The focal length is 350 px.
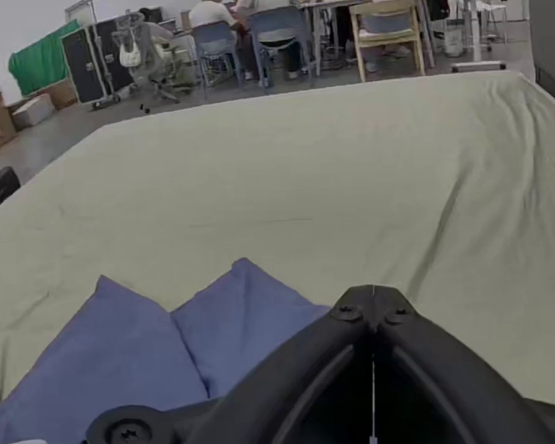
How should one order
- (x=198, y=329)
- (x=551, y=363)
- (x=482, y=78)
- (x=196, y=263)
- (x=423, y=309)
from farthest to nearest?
(x=482, y=78)
(x=196, y=263)
(x=198, y=329)
(x=423, y=309)
(x=551, y=363)

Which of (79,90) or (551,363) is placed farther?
(79,90)

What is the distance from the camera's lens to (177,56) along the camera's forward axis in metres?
3.983

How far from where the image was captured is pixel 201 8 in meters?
3.116

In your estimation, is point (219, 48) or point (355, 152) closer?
point (355, 152)

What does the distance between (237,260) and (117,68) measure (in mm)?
5692

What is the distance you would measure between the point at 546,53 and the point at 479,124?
41.4cm

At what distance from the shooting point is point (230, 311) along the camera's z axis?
19.55 inches

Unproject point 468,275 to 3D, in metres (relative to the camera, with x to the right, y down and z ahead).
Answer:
(0.247, 0.080, 0.422)

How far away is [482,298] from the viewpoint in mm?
386

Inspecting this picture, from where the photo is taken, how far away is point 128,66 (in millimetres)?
3472

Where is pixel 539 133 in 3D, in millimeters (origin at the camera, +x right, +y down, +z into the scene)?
(566, -175, 605)

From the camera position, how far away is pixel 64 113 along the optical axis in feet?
20.240

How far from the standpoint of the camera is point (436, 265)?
1.499 ft

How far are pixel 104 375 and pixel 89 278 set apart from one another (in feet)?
0.854

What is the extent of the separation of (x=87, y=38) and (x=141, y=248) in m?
5.274

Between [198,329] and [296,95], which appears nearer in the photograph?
[198,329]

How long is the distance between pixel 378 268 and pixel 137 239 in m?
0.503

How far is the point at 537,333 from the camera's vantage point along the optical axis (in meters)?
0.317

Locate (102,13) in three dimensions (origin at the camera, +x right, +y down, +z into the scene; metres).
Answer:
(-4.100, -4.105, 6.317)

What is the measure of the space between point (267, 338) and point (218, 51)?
141.31 inches

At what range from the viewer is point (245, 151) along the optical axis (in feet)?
3.130

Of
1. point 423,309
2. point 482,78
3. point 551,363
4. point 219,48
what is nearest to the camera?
point 551,363
